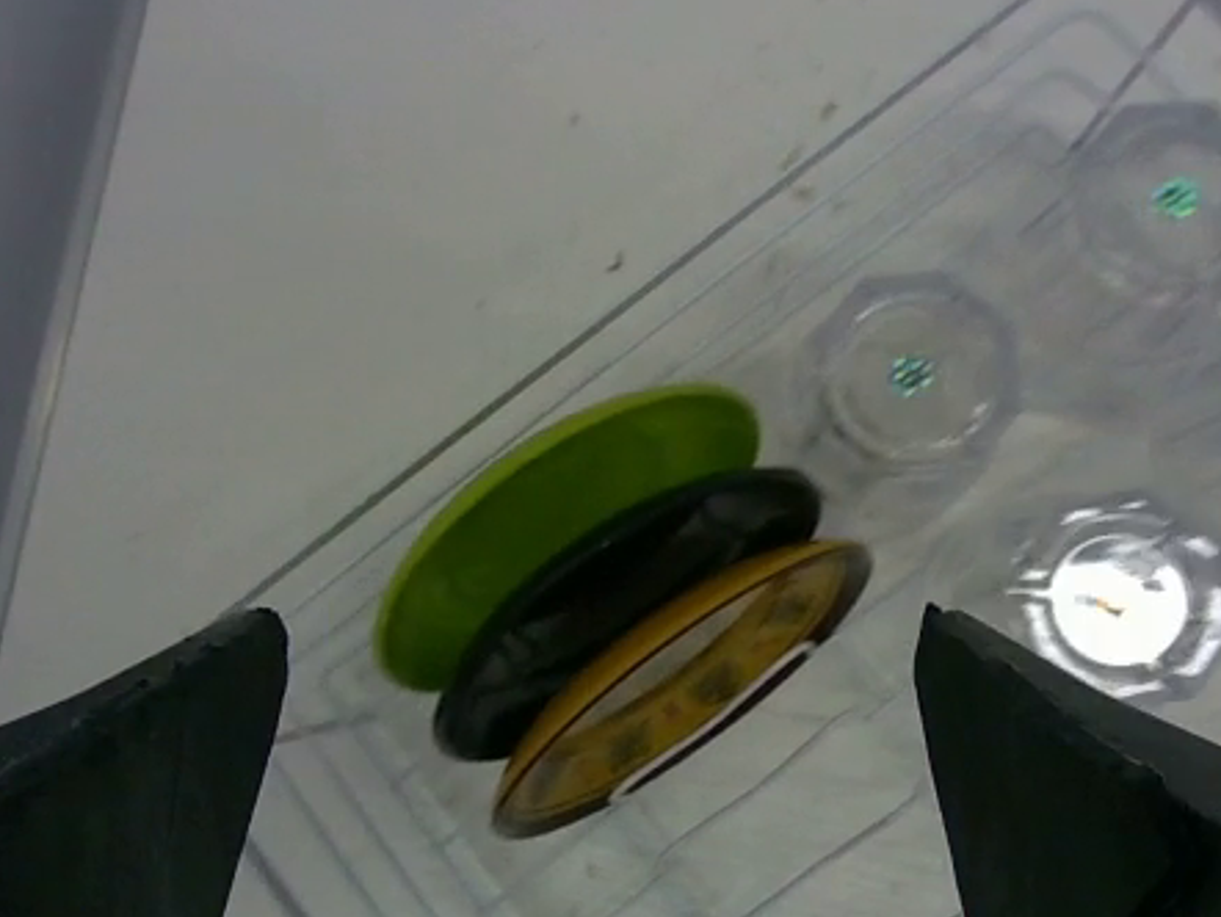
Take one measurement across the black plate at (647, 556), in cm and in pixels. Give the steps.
Physical size ≈ 13.0 cm
Edge pixels: (434, 725), (791, 469)
Size in the image = √((791 − 434)² + (725 − 469)²) = 439 px
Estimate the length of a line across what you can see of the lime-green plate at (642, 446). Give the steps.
Physical size ≈ 12.7 cm
Edge pixels: (377, 640), (721, 391)
Size in the image = √((721 − 377)² + (640 − 391)²) = 425 px
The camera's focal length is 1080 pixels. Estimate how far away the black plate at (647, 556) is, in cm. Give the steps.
Distance from the camera = focal length × physical size / size in the image = 1080 × 13.0 / 439 = 32.0 cm
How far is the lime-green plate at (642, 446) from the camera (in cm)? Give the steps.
Distance from the camera = focal length × physical size / size in the image = 1080 × 12.7 / 425 = 32.3 cm
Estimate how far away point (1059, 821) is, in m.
0.100
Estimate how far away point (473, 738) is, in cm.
32.0
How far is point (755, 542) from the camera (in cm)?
32.1
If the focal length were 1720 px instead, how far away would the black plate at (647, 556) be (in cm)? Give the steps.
Distance from the camera = focal length × physical size / size in the image = 1720 × 13.0 / 439 = 50.9 cm
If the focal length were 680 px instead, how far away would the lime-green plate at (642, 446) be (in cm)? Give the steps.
Distance from the camera = focal length × physical size / size in the image = 680 × 12.7 / 425 = 20.3 cm
